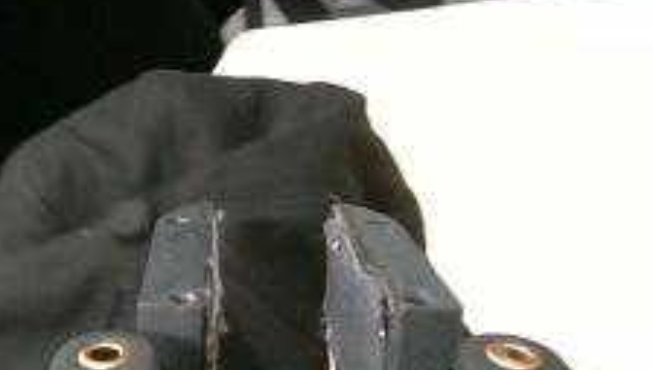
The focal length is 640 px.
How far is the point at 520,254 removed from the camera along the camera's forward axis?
0.42 m

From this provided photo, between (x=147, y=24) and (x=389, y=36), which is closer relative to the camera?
(x=389, y=36)

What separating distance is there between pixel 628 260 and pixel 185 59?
50.68 inches

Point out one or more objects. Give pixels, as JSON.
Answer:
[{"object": "cap", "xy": [103, 263]}]

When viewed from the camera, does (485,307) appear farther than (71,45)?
No

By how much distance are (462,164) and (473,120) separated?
38 mm

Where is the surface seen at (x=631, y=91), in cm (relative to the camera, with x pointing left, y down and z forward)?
(-19.1, -5.9, 44.8)

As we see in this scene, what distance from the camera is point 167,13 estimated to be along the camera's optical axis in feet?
4.79

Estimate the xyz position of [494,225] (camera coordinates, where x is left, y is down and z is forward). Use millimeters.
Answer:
(-107, 28, 440)

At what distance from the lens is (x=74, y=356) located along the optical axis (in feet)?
0.22

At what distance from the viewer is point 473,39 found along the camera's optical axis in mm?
545

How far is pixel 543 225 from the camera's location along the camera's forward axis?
0.42m

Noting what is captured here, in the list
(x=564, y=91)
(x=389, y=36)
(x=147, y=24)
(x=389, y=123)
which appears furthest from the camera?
(x=147, y=24)

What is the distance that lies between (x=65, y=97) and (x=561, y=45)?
1.07 metres

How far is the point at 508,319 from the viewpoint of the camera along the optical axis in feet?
1.31

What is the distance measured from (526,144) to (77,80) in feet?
3.57

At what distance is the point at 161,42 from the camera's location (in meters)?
1.46

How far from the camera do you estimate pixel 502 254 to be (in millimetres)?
425
